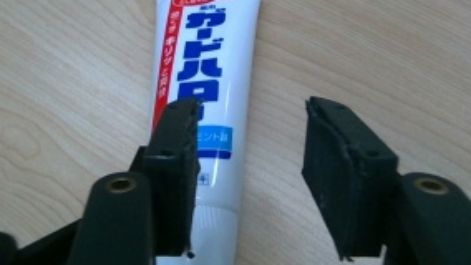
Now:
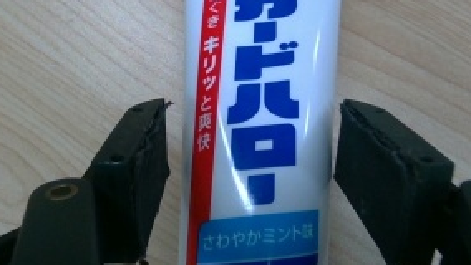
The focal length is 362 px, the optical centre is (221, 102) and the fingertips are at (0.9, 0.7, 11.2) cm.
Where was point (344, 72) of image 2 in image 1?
[262, 66]
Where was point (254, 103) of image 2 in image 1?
[194, 69]
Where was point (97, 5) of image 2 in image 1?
[98, 29]
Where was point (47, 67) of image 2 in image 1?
[61, 68]
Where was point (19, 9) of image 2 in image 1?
[44, 32]
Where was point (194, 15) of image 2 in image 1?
[161, 27]
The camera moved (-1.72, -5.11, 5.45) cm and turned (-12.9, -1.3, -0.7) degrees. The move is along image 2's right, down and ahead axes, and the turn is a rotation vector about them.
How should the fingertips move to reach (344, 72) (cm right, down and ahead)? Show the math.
Same point in image 1: (262, 66)
Lens distortion: small
With the camera's turn undone = (262, 66) rotated by (12.9, 1.3, 0.7) degrees = (274, -19)
Shift in y = -19 - 72 = -91 px
Pixels from centre = -19 - 102 = -121 px
Depth = (focal length × move down - pixels from centre × move ahead) / shift = (362 × (-5.11) - (-121) × 5.45) / (-91) = (-1849.82 - (-659.45)) / (-91) = -1190.37 / (-91) = 13.1 cm
Right of the camera = (x - centre x) × depth / focal length = (344 - 221) × 13.1 / 362 = 4.5 cm
Down from the camera = (y - centre y) × depth / focal length = (72 - 102) × 13.1 / 362 = -1.1 cm
From the fingertips = (right, down, depth) - fingertips = (4.5, -1.1, 13.1) - (0.9, 0.7, 11.2) = (3.6, -1.8, 1.9) cm
Between the fingers? no
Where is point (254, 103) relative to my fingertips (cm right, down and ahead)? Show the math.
Same point in image 1: (194, 69)
Lens distortion: small
With the camera's turn undone = (194, 69) rotated by (12.9, 1.3, 0.7) degrees = (202, -17)
Shift in y = -17 - 103 = -120 px
Pixels from centre = -17 - 102 = -119 px
Depth = (focal length × move down - pixels from centre × move ahead) / shift = (362 × (-5.11) - (-119) × 5.45) / (-120) = (-1849.82 - (-648.55)) / (-120) = -1201.27 / (-120) = 10.0 cm
Right of the camera = (x - centre x) × depth / focal length = (254 - 221) × 10.0 / 362 = 0.9 cm
Down from the camera = (y - centre y) × depth / focal length = (103 - 102) × 10.0 / 362 = 0.0 cm
From the fingertips = (right, down, depth) - fingertips = (0.9, 0.0, 10.0) - (0.9, 0.7, 11.2) = (0.0, -0.7, -1.2) cm
Between the fingers? yes
